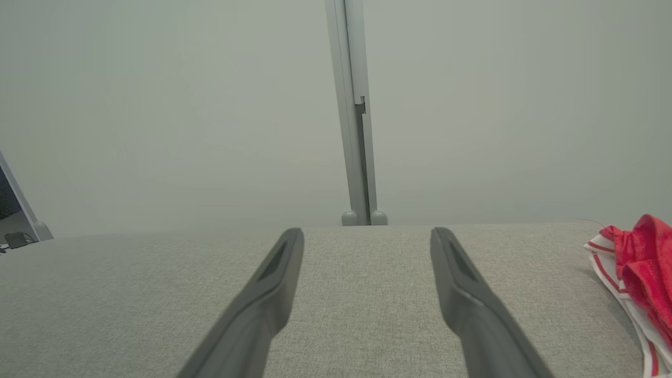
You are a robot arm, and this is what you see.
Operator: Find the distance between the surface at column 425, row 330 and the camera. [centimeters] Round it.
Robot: 23 centimeters
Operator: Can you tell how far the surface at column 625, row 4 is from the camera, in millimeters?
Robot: 500 millimeters
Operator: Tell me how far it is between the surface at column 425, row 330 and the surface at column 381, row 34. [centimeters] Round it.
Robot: 55 centimeters
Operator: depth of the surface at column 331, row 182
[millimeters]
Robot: 748 millimeters
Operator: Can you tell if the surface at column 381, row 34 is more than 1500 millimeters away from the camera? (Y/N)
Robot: N
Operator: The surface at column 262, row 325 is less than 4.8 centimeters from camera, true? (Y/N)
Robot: N
